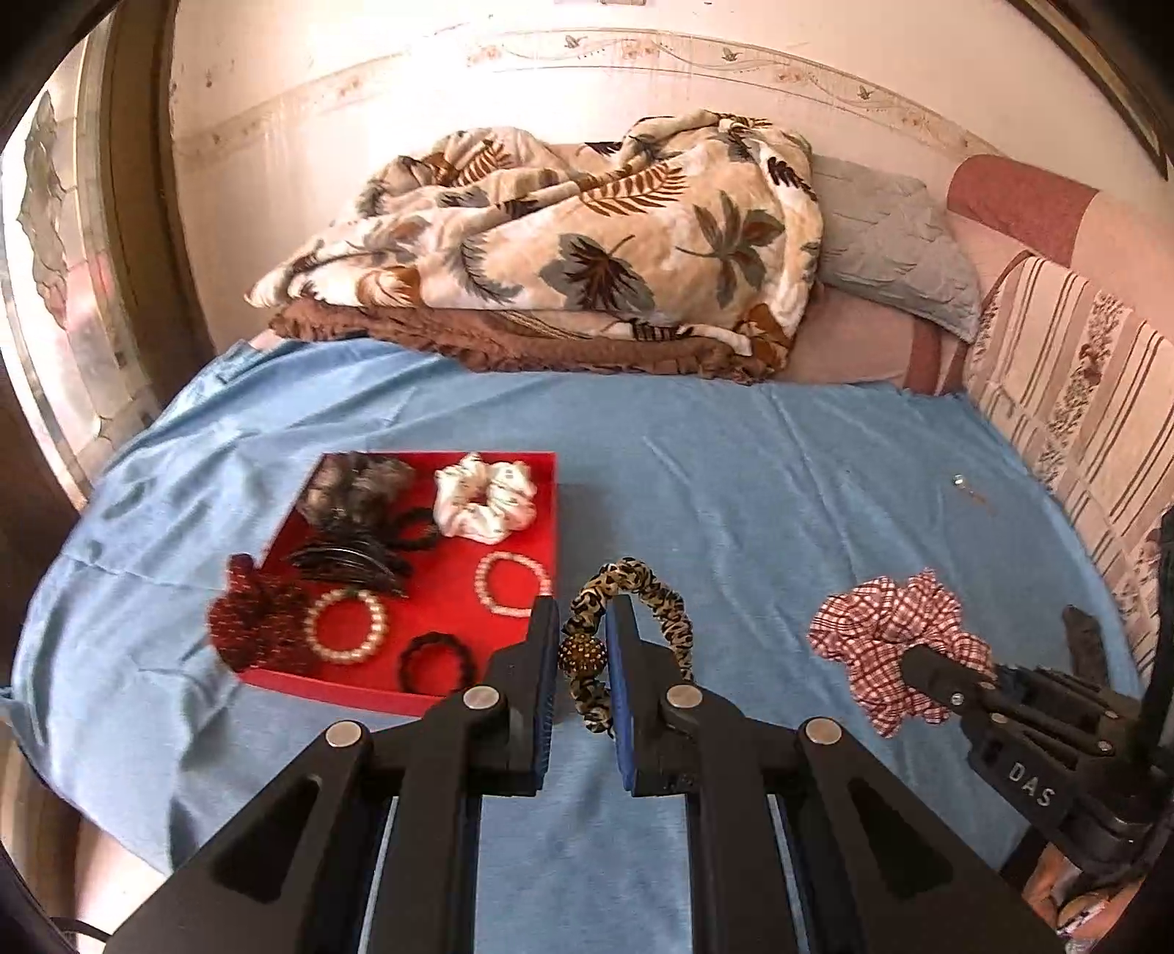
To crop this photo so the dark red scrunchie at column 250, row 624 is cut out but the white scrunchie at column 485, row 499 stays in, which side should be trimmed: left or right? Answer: Left
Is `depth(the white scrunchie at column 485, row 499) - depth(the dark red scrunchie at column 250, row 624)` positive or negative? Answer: Positive
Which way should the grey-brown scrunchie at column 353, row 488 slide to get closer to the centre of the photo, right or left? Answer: Right
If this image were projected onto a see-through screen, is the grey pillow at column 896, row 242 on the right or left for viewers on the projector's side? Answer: Right
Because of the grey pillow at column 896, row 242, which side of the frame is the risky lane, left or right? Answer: Right
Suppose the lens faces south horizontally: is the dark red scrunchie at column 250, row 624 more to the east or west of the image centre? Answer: East
